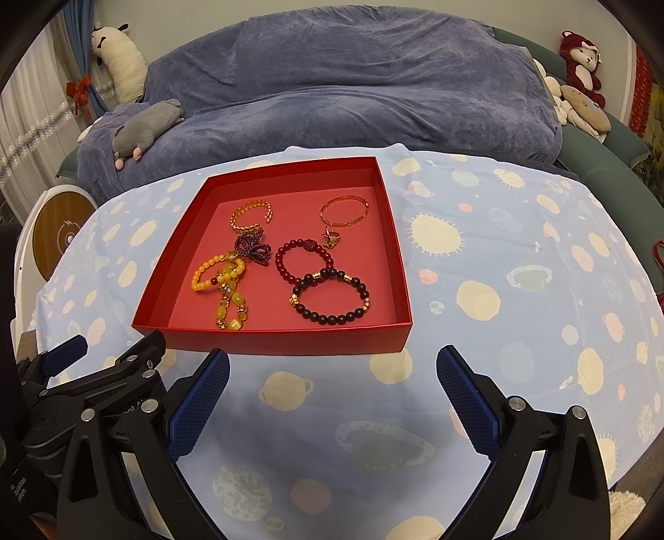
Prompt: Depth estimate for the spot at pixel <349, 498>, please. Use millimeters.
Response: 133 millimeters

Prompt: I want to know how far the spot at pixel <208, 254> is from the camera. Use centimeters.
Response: 29.2 centimeters

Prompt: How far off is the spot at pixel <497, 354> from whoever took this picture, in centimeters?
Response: 18.4 centimeters

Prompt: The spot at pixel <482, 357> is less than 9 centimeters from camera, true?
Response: no

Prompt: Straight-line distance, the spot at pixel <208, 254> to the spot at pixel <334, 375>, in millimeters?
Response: 214 millimeters

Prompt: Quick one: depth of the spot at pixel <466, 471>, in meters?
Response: 0.132 meters

